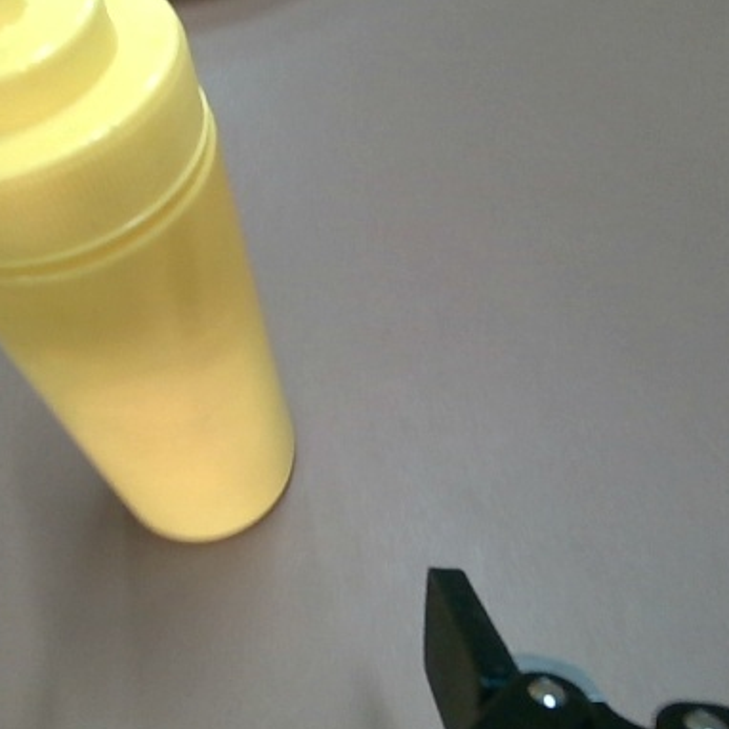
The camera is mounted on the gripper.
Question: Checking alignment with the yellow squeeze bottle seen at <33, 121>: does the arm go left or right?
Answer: Left

